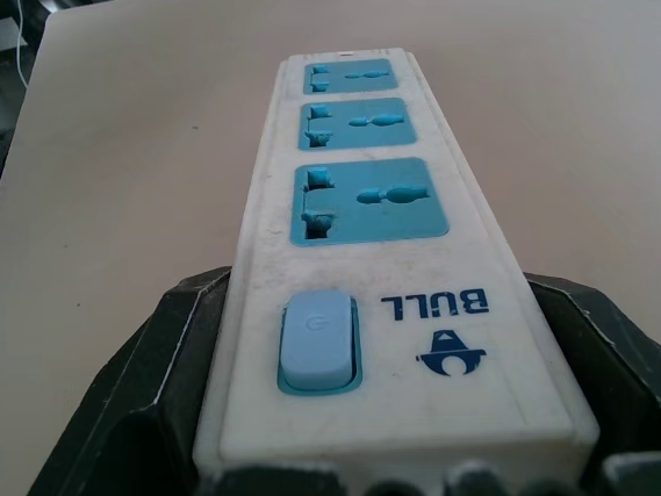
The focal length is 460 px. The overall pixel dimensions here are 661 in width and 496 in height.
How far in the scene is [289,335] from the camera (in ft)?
0.234

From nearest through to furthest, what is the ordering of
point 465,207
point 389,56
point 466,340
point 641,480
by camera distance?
1. point 641,480
2. point 466,340
3. point 465,207
4. point 389,56

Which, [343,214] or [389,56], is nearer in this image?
[343,214]

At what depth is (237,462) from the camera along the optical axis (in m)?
0.062

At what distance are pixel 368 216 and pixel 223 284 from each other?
33 millimetres

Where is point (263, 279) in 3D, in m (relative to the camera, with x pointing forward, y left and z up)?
(0.086, 0.013, -0.006)

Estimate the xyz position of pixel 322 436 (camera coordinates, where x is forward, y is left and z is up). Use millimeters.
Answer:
(63, 1, -26)

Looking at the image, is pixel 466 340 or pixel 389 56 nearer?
pixel 466 340

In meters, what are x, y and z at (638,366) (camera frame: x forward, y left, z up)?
(0.060, -0.041, -0.016)

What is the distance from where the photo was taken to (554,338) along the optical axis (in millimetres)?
75

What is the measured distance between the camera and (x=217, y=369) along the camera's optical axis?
0.238 ft

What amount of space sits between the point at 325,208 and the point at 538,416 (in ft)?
0.192

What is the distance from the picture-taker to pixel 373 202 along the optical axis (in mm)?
108

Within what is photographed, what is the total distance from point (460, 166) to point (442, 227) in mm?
27

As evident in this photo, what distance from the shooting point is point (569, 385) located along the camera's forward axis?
0.216 ft

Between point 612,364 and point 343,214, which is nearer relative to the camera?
point 612,364

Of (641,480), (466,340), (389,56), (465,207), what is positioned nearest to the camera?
(641,480)

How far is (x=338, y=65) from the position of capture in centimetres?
17.0

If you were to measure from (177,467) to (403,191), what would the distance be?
0.074 m

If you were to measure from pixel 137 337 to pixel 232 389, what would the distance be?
0.016 m

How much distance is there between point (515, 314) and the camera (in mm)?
74

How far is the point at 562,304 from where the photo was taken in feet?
0.244
